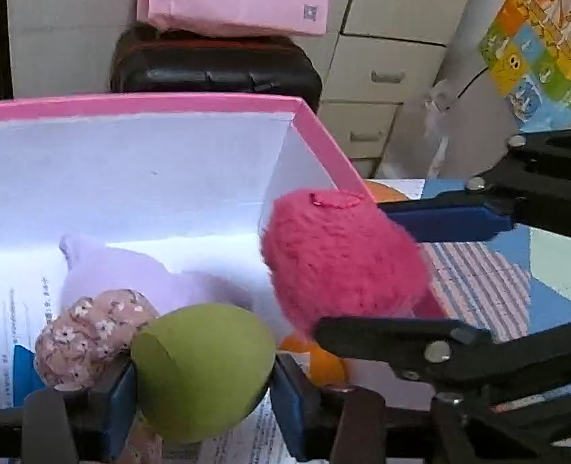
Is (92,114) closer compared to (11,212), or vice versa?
(92,114)

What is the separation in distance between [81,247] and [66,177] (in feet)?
0.168

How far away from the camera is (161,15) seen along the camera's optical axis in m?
0.732

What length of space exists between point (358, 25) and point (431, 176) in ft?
1.410

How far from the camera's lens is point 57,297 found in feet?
0.867

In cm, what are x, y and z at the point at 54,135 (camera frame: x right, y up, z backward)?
(-11.5, 5.0, -23.1)

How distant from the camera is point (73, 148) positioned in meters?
0.242

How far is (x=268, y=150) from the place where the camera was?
29.4 centimetres

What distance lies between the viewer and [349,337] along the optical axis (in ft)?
0.509

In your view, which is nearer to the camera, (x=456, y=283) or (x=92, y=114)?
(x=92, y=114)

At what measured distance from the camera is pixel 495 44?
956mm

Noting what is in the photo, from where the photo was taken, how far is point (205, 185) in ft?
0.975

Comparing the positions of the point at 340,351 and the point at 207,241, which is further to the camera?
the point at 207,241

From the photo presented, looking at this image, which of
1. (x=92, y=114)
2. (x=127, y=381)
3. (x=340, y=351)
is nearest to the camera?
(x=127, y=381)

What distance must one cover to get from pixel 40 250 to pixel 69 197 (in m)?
0.044

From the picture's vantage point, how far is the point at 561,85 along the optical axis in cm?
80.0

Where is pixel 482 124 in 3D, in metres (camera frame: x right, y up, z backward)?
(0.492, 0.262, -1.158)

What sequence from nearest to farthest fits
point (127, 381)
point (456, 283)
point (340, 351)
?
point (127, 381) < point (340, 351) < point (456, 283)

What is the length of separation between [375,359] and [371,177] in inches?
53.65

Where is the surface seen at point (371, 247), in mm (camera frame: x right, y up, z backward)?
(29, -5, -166)

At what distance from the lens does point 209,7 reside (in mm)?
750

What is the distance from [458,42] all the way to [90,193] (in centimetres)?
117.6

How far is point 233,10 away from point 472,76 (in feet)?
2.250
